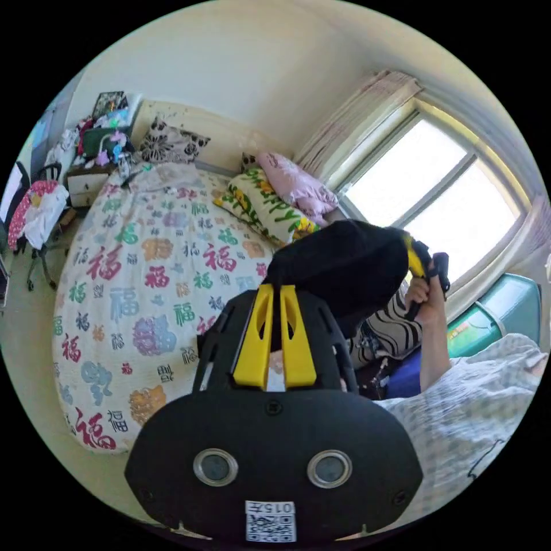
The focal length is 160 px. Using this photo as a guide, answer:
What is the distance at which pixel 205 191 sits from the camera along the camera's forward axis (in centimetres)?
101.4

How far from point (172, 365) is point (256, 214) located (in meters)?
0.986

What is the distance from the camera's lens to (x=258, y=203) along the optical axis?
1011 mm

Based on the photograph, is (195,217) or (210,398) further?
(195,217)

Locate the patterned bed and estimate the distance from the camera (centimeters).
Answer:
(143, 298), 48.4 centimeters

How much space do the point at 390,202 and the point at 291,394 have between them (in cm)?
147.1

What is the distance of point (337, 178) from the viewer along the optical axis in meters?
1.186

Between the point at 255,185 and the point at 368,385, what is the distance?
134.1 centimetres

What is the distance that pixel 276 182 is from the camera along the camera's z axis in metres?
0.990

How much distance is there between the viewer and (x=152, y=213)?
680 mm

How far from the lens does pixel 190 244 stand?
0.728 m

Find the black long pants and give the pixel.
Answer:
(338, 266)

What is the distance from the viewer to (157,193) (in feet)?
2.490

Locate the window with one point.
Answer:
(436,201)

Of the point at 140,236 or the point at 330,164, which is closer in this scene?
the point at 140,236

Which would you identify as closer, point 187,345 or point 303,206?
point 187,345

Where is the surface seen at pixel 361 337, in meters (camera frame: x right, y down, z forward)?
(0.491, 0.330, 0.827)

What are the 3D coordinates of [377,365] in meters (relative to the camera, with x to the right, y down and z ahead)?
(0.506, 0.424, 0.645)

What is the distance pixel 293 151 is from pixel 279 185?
0.948 meters

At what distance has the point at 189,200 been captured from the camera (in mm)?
883
